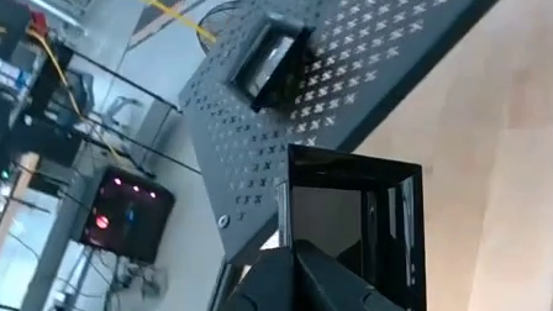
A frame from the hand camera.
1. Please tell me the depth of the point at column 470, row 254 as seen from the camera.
Close to 11.8 in.
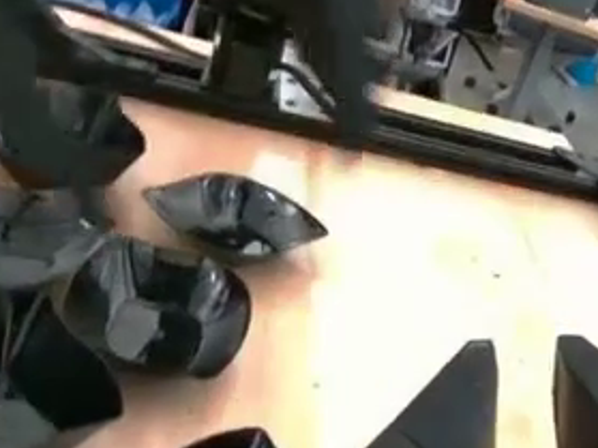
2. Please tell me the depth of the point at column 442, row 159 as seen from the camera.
Close to 25.5 in.
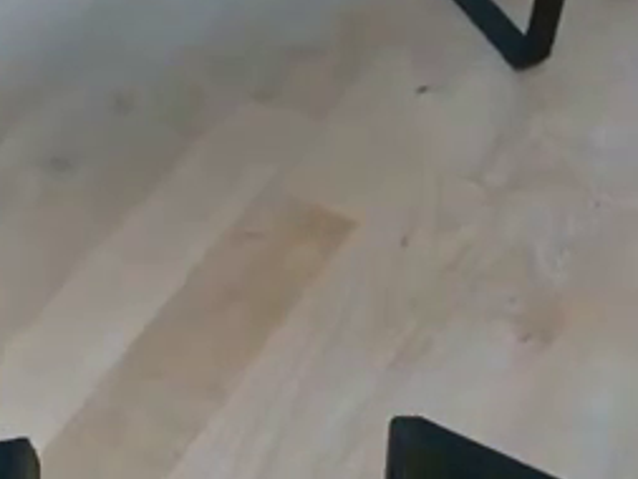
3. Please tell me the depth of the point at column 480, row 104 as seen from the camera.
Close to 17.2 in.
